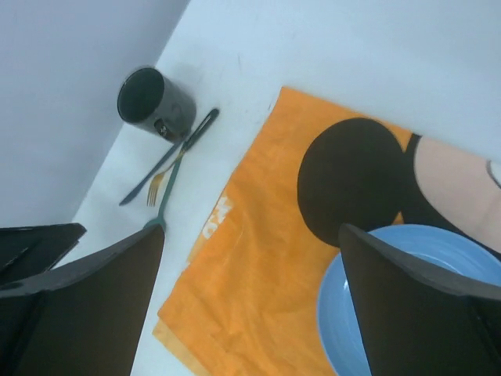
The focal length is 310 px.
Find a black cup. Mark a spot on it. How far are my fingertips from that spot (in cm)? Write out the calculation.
Where the fingertips would meet: at (248, 228), depth ~ 14.9 cm
Black cup: at (145, 106), depth ~ 47.9 cm
Forward = object depth - fingertip depth = 47.9 - 14.9 = 33.0 cm
Right of the fingertips ~ -16.6 cm
Down from the fingertips ~ -15.3 cm
Straight-line distance = sqrt(forward**2 + right**2 + down**2) = sqrt(33.0**2 + (-16.6)**2 + (-15.3)**2) = 40.0 cm
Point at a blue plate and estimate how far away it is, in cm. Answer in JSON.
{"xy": [444, 248], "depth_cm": 31.7}
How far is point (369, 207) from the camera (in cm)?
36.6
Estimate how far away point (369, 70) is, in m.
0.397
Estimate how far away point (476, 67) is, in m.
0.348
